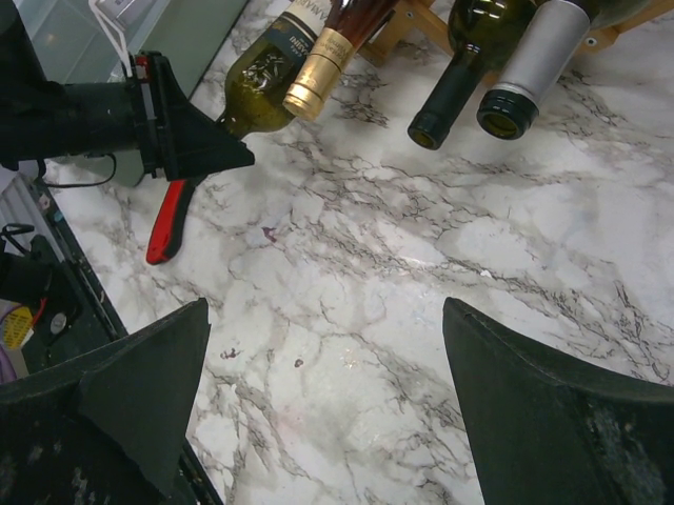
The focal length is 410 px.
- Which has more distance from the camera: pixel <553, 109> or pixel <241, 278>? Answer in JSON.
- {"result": "pixel <241, 278>"}
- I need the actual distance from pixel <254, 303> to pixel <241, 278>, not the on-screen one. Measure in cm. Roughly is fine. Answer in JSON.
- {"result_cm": 4}
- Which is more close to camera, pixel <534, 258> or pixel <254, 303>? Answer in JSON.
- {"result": "pixel <534, 258>"}
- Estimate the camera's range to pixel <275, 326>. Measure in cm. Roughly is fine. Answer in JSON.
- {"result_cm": 41}
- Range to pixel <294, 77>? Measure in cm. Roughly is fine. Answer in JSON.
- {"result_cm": 37}
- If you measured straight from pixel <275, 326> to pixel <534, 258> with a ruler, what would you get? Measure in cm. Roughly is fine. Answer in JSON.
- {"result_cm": 25}
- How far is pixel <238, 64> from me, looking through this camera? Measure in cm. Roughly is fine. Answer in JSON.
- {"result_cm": 37}
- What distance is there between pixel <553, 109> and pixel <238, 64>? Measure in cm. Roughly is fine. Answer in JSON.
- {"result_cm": 29}
